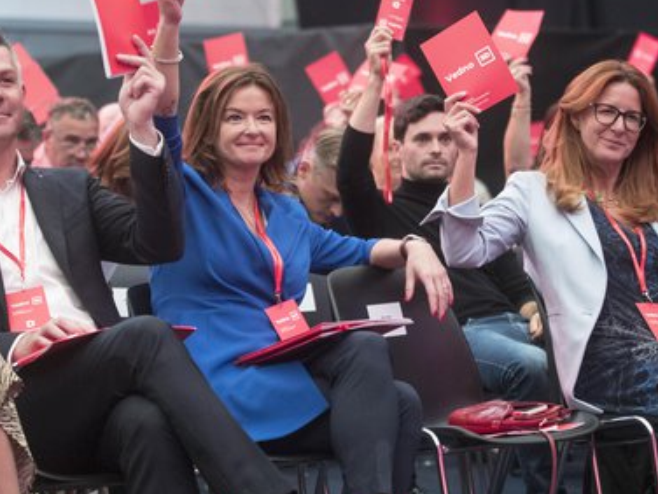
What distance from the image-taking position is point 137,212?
332 centimetres

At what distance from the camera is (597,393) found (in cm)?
391

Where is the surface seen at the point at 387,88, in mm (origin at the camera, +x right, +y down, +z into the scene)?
(183, -496, 4808)

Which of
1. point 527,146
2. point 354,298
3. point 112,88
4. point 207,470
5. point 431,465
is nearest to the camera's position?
point 207,470

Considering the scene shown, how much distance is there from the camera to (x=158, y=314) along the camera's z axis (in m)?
3.59

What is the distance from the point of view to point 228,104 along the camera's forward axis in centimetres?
366

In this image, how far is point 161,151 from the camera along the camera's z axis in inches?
128

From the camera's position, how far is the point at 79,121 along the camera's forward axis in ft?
18.3

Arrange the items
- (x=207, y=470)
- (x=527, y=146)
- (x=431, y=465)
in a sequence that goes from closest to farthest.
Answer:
(x=207, y=470) → (x=527, y=146) → (x=431, y=465)

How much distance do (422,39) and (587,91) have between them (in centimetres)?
376

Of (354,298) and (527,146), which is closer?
(354,298)

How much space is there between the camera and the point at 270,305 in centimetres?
359

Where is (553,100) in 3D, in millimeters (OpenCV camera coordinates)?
(1246, -811, 8563)

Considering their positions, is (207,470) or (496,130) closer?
(207,470)

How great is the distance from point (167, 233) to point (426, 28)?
15.7 feet

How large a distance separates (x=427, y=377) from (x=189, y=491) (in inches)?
42.6

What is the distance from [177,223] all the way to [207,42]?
107 inches

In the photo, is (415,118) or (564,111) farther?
(415,118)

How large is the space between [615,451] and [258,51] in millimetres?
4112

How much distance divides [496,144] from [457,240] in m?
4.59

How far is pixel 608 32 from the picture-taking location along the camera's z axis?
8737 millimetres

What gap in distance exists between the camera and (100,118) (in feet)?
21.1

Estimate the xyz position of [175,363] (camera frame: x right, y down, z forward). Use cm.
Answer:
(-30, 22, 296)
